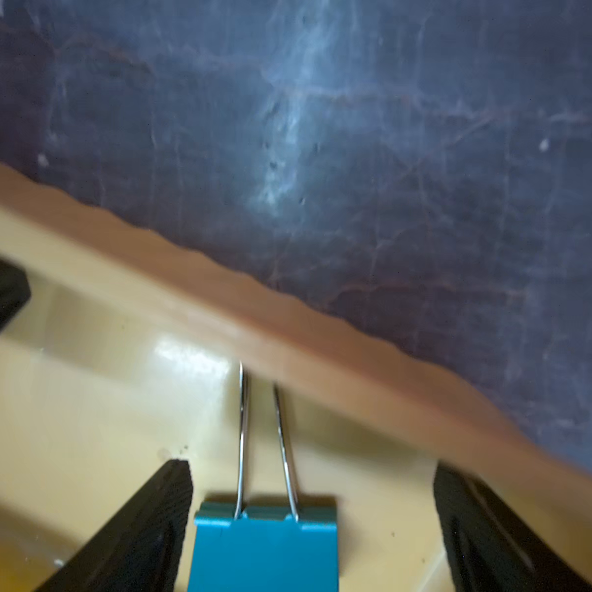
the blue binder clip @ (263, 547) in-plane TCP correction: left 16 mm / down 34 mm
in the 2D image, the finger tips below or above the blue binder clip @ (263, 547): above
